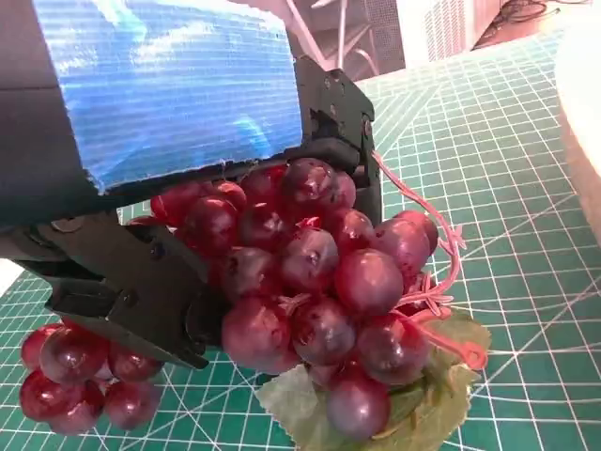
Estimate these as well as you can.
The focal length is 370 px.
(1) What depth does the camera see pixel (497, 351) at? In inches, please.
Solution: 4.4in
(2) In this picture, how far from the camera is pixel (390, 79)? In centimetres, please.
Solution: 29.9cm
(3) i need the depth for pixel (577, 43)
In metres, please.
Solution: 0.115m
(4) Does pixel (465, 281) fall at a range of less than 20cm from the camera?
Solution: Yes
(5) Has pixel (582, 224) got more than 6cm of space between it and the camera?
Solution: Yes
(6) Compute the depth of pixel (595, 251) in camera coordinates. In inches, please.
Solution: 5.0in
